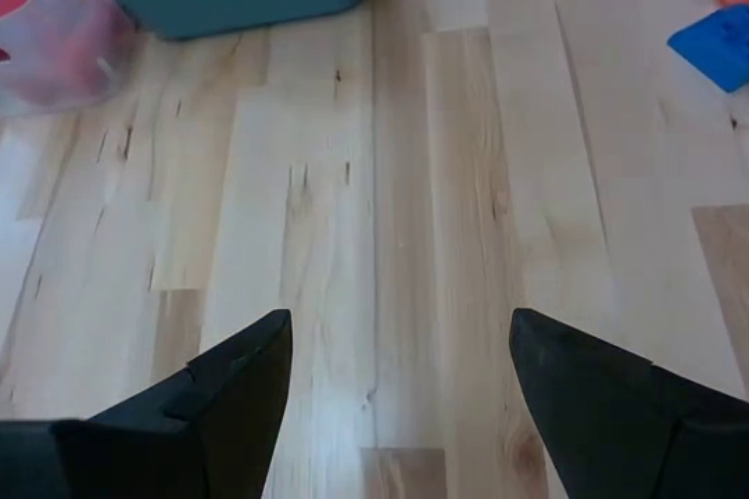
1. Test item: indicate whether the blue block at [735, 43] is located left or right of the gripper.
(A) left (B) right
(B)
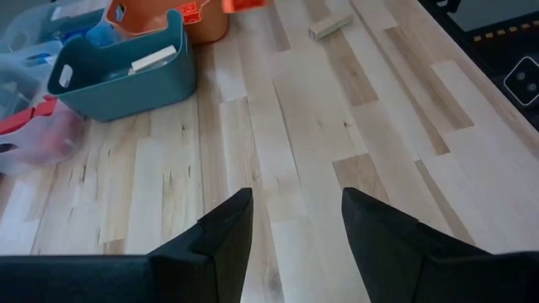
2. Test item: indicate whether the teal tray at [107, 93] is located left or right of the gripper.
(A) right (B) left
(B)
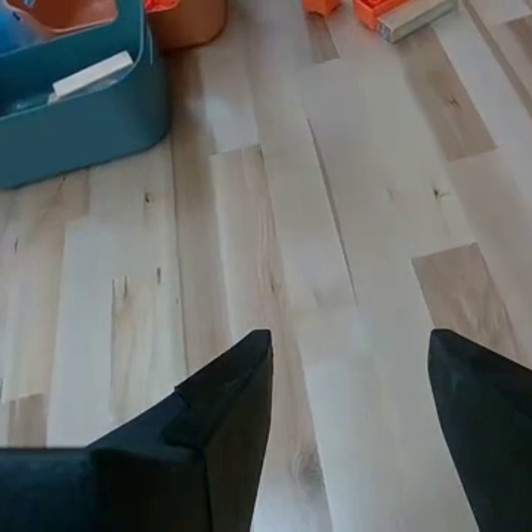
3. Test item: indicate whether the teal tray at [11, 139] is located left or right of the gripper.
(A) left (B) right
(A)
